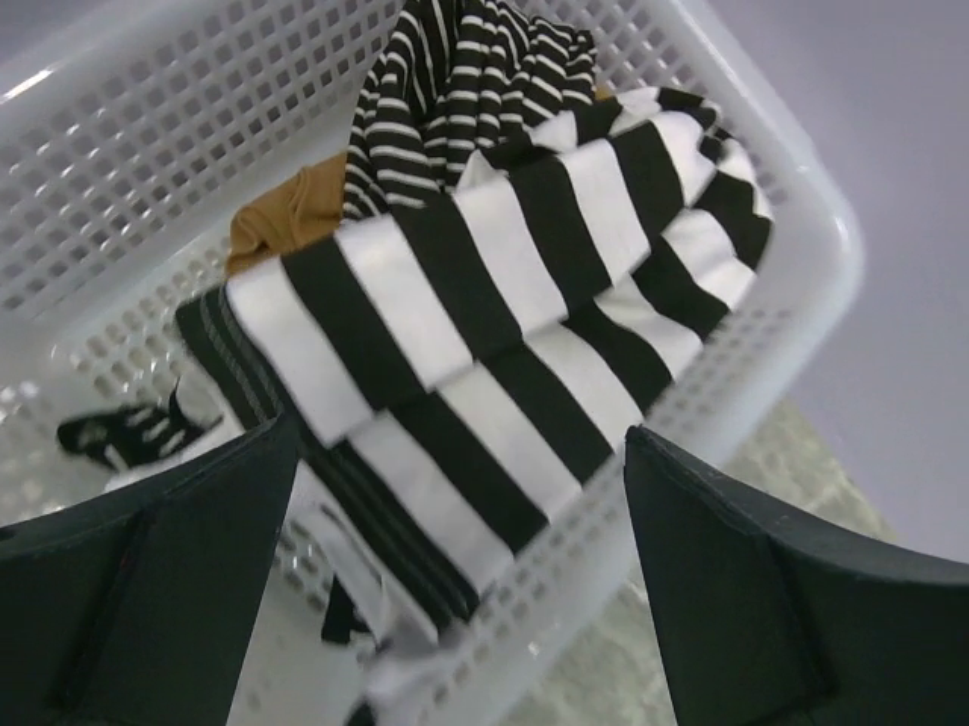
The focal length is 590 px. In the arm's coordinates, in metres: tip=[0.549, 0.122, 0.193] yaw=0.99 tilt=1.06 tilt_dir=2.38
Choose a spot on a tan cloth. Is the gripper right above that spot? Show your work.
Tan cloth: pixel (297, 212)
Where the gripper would land: (408, 442)
Error right in the picture: about -0.045 m
Error up in the picture: about 0.105 m
Picture right, in the arm's axes = (cos(yaw), sin(yaw)) = (cos(0.99), sin(0.99)) = (0.549, 0.836)
Picture up, in the arm's axes = (-sin(yaw), cos(yaw)) = (-0.836, 0.549)
Move = error right * picture right + error up * picture up = -0.045 * (0.549, 0.836) + 0.105 * (-0.836, 0.549) = (-0.112, 0.020) m
Goal = tip + move = (0.549, 0.122) + (-0.112, 0.020) = (0.437, 0.142) m
Length of the move = sqrt((-0.112)^2 + 0.020^2) = 0.114 m
Lined up (within 0.02 m)? 0.114 >= 0.02, so no
